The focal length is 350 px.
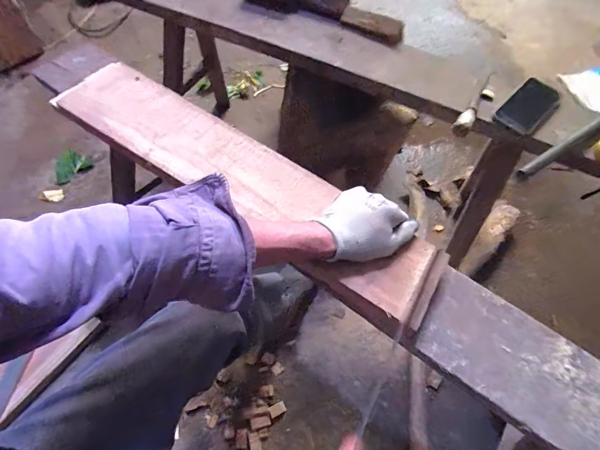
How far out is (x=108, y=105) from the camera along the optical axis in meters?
0.586

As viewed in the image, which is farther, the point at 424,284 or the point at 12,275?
the point at 424,284

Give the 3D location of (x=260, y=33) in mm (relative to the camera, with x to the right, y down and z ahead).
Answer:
(-89, -431, 775)

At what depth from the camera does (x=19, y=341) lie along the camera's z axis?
0.241m

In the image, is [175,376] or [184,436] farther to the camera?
[184,436]

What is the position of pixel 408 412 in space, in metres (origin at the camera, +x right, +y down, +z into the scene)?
(0.253, 0.437, 0.803)

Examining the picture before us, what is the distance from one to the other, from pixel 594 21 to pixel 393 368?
198.9cm

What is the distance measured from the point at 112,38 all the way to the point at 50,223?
4.818 feet

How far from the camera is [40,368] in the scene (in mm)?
791

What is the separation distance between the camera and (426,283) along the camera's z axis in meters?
0.435

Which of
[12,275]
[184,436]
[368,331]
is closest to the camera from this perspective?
[12,275]

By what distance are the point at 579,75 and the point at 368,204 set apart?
1.670 m

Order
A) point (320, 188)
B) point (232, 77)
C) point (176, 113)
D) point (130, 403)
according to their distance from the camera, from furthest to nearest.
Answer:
point (232, 77)
point (176, 113)
point (320, 188)
point (130, 403)

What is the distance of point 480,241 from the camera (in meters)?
1.006

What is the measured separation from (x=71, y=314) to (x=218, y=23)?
73.7 cm

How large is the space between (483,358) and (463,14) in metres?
1.958

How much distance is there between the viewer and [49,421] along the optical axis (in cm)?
37.2

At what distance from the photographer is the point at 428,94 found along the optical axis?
705mm

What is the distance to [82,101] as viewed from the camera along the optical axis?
23.03 inches

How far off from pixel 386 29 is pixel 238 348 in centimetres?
71.2

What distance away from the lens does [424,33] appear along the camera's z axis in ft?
5.820

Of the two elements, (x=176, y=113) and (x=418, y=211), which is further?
(x=418, y=211)

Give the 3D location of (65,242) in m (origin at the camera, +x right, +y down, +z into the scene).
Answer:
(-0.176, 0.013, 0.260)
